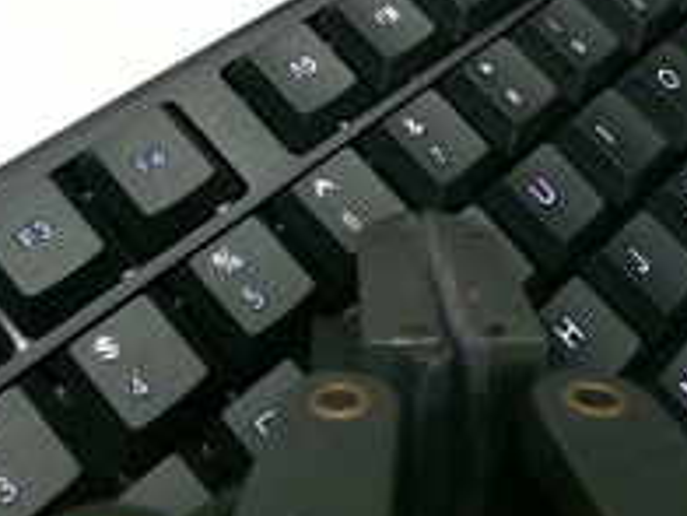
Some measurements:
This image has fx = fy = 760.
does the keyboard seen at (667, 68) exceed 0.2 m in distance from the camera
no
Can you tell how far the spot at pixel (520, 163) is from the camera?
0.129 m
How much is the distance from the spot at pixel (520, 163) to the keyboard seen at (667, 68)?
0.036 m
